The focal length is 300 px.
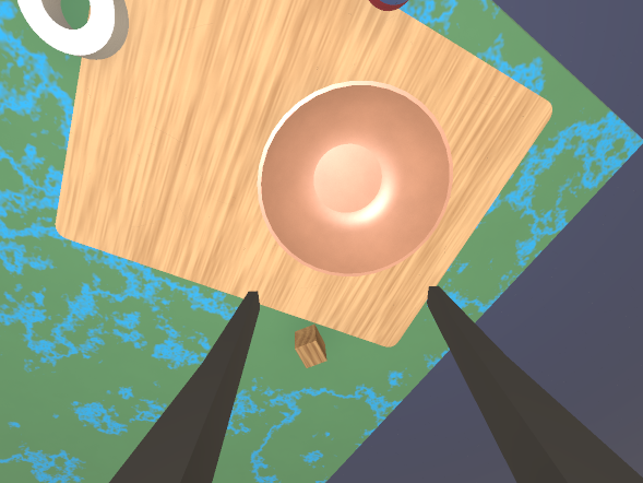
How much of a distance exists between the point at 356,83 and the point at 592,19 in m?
1.070

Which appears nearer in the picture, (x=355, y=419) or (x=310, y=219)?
(x=310, y=219)

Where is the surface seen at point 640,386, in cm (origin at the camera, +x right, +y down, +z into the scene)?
(148.3, 67.0, 143.1)

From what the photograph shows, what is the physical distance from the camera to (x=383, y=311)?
0.349m

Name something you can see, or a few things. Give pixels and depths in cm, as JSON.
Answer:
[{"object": "bowl", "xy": [355, 178], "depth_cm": 28.2}, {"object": "block", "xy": [310, 346], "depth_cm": 32.6}]

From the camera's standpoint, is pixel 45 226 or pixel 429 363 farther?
pixel 429 363

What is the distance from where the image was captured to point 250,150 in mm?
269

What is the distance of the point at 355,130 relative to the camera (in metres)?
0.263

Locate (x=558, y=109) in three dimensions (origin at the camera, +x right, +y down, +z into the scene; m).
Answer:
(0.216, -0.121, 0.277)

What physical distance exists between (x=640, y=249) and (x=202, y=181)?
1.554 meters

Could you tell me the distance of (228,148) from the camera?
0.876 feet

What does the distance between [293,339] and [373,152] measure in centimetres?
22.8

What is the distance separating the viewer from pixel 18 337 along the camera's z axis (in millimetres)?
328

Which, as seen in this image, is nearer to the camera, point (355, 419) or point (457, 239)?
point (457, 239)

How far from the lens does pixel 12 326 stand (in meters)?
0.322

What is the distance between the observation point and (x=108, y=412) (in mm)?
380

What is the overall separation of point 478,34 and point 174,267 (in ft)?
1.144

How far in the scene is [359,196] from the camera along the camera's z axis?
289 mm
